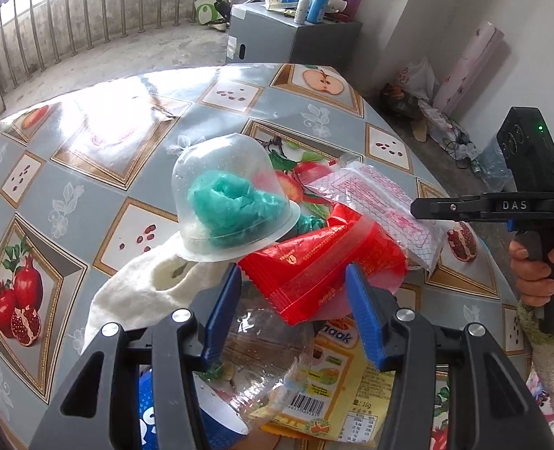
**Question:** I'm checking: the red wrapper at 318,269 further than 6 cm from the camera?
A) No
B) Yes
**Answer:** B

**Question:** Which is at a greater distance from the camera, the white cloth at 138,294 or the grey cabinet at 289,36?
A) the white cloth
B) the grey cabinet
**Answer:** B

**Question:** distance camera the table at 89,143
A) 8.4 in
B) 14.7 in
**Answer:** A

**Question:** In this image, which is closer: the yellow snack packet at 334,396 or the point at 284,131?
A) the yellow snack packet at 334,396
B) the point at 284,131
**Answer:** A

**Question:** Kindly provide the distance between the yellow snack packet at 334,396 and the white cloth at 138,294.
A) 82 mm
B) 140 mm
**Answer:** B

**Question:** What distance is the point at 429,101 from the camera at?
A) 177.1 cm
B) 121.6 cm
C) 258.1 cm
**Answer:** B

